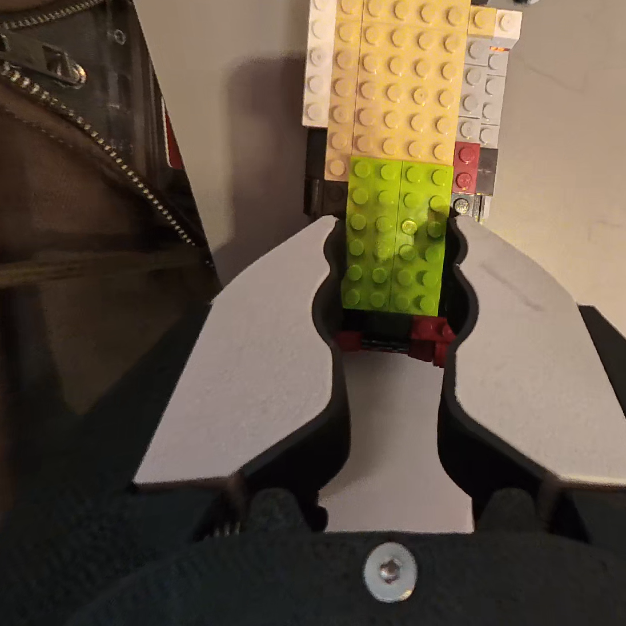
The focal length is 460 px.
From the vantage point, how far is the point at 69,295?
0.15 m

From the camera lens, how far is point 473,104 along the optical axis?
0.13m

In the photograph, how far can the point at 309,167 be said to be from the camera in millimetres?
149

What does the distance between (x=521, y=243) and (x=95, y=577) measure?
0.481 feet

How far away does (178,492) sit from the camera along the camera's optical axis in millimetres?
70

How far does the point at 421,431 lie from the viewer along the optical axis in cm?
18.0

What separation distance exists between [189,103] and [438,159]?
9.2 cm

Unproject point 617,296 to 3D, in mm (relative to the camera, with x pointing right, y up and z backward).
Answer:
(113, 5, -152)

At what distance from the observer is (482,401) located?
72 mm

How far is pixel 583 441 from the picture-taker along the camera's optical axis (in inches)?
2.52

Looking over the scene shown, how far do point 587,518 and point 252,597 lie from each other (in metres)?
0.04

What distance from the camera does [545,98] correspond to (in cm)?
14.1

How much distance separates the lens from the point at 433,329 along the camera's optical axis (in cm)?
14.5

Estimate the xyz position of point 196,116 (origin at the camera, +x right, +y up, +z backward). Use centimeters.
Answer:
(-3.9, 7.1, -16.8)

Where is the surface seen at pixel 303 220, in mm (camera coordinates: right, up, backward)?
(-2, 35, -169)
